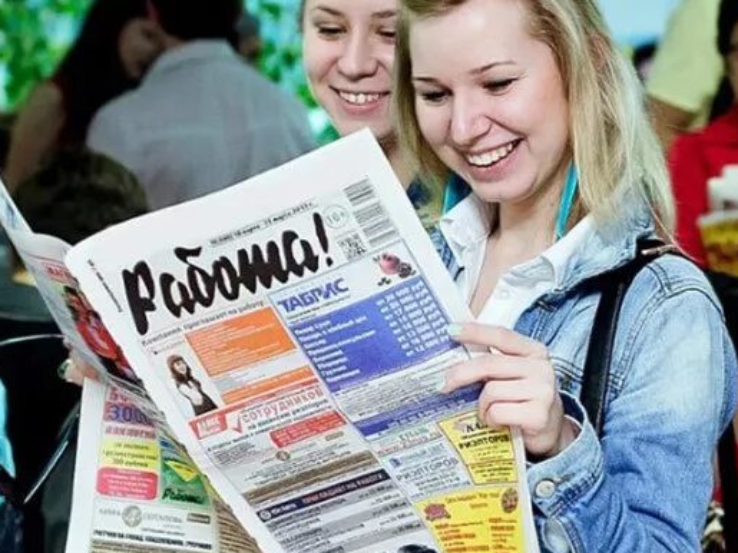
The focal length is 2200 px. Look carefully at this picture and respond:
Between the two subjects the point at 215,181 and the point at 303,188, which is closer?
the point at 303,188

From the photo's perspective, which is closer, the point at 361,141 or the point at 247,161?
the point at 361,141

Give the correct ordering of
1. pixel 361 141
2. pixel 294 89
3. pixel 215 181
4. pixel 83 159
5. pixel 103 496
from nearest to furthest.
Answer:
pixel 361 141 → pixel 103 496 → pixel 83 159 → pixel 215 181 → pixel 294 89

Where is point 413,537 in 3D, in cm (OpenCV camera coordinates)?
(4, 21, 179)

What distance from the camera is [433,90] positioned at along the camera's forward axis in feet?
6.10

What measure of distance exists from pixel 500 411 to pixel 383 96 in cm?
75

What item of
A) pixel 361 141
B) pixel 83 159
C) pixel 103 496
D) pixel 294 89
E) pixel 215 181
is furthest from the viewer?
pixel 294 89

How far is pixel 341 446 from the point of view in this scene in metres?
1.75

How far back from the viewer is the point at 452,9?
1.84 metres

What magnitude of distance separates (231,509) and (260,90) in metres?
2.93

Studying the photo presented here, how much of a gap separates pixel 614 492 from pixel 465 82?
14.4 inches

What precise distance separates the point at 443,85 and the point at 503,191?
0.10m

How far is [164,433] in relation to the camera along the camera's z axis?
6.30 feet

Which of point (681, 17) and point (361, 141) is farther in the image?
point (681, 17)

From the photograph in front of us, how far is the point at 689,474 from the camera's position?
1746 millimetres

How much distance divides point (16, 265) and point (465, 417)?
213 cm

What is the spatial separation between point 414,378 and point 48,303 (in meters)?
0.37

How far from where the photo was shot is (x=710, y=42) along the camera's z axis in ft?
16.5

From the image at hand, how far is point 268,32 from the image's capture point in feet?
32.1

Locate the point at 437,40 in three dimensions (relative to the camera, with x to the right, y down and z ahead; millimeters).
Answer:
(57, -197, 1839)

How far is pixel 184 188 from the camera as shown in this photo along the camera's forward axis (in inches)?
184

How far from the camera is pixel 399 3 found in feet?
6.35

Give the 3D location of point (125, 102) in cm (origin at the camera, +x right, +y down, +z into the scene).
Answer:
(-52, -37, 474)
